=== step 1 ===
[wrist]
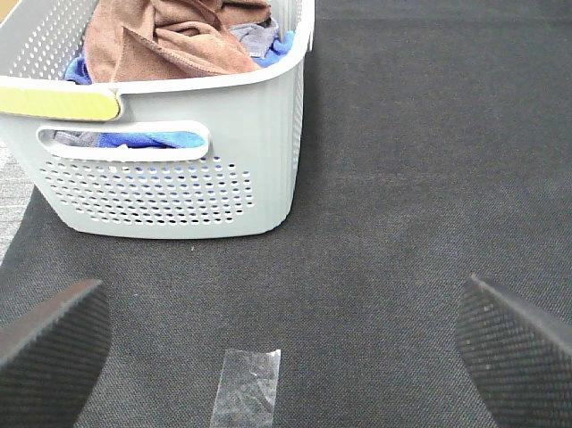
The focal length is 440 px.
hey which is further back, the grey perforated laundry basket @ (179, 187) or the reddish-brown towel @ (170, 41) The reddish-brown towel.
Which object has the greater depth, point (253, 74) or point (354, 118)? Point (354, 118).
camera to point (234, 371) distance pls 34.3 centimeters.
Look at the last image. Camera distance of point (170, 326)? 36.8 centimeters.
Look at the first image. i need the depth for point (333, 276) 39.5 centimeters.
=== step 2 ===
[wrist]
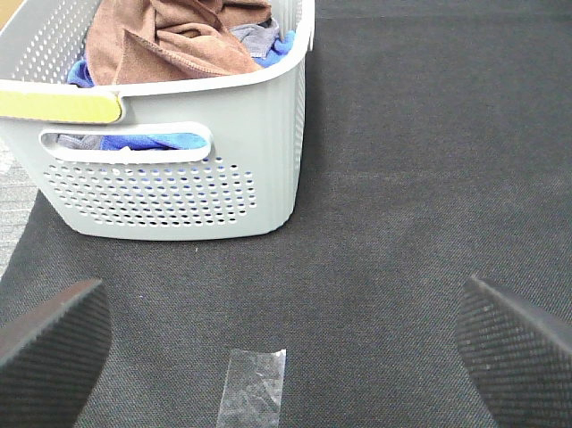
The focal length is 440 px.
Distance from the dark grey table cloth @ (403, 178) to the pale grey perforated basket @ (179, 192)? 23.7 centimeters.
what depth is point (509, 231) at 41.8 centimeters.
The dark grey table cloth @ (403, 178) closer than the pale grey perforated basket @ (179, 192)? No.
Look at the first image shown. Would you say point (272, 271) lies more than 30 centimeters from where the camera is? Yes.
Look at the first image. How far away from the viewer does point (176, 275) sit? 39.8 centimeters.
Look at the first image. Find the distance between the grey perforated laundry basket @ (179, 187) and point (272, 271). 11.4 centimeters.
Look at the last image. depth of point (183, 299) 38.4 centimeters.
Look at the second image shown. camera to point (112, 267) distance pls 40.7 centimeters.
